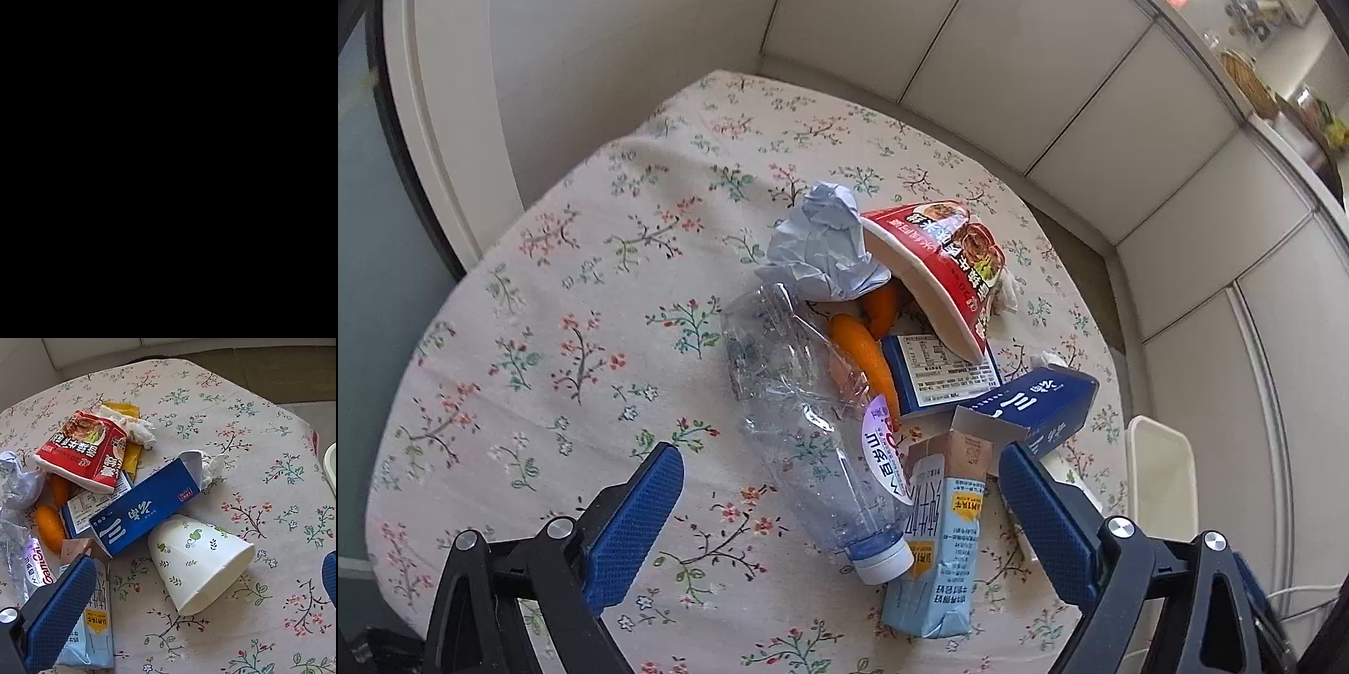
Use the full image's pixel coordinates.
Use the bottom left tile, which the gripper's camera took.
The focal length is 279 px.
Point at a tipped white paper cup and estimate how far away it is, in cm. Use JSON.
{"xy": [202, 564], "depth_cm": 22.1}
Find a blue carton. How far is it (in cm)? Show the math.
Position in the image: (143, 515)
Opposite edges: (98, 539), (192, 475)
Apparent span = sqrt((192 - 98)**2 + (539 - 475)**2) = 114 px
Physical span ~ 10.4 cm
Distance = focal length * physical span / apparent span = 279 * 10.4 / 114 = 25.5 cm
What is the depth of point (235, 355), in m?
1.00
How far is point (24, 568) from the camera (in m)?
0.22
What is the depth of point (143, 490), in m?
0.24
